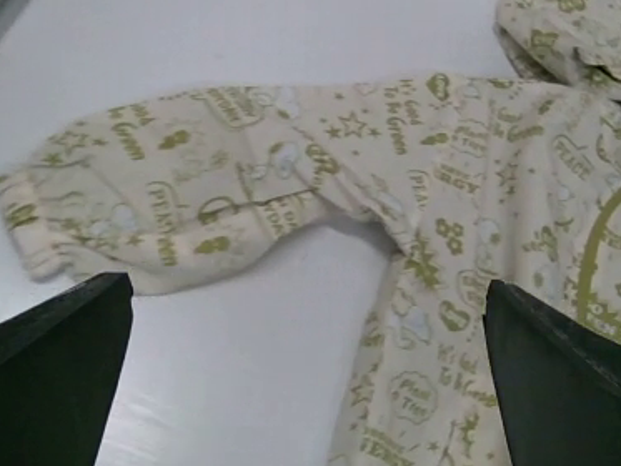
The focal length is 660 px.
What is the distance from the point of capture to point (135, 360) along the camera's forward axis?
1.514 ft

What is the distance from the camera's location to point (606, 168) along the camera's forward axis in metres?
0.64

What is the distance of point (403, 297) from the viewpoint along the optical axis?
519 mm

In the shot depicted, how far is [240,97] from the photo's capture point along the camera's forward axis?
1.809 ft

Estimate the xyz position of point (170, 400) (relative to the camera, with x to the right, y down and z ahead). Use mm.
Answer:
(-97, 116, 460)

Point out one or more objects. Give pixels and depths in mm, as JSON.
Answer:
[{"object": "jacket", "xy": [465, 247], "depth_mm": 560}]

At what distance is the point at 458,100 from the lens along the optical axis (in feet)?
2.01

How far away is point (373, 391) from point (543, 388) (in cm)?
38.8

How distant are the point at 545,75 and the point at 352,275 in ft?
1.07

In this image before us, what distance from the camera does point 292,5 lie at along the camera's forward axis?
2.039 ft

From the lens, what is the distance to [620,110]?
25.14 inches

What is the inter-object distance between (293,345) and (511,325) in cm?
38.6

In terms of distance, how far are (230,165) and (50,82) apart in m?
0.16

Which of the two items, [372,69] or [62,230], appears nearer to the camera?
[62,230]

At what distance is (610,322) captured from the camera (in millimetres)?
587

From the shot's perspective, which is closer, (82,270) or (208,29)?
(82,270)

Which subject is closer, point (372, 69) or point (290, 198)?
point (290, 198)

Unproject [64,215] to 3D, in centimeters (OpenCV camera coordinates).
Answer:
(-17.5, -1.3, 46.9)
